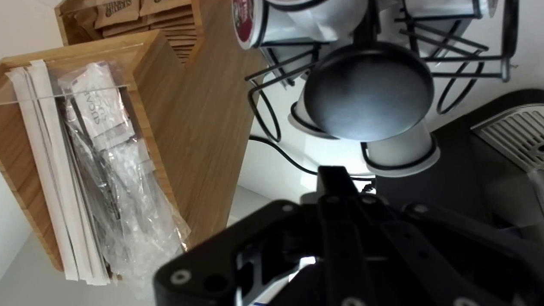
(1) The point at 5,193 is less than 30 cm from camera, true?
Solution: No.
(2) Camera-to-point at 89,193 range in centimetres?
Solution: Approx. 28.5 cm.
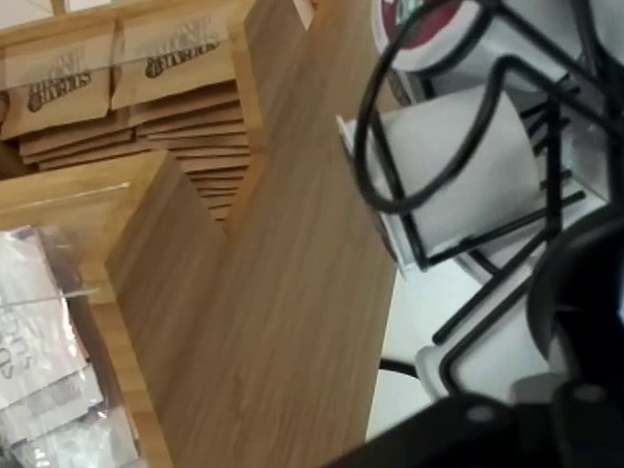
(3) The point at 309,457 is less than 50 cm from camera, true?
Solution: Yes.
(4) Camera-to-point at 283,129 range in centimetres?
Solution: Approx. 32.5 cm.
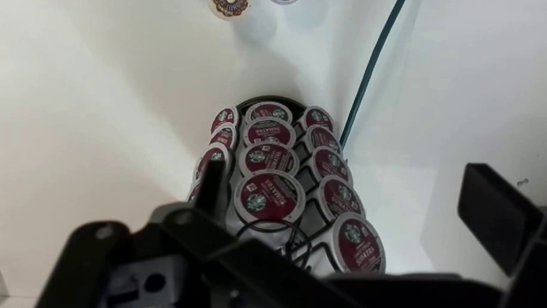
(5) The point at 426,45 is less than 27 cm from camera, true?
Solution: No.
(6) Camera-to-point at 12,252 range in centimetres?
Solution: Approx. 64.0 cm.
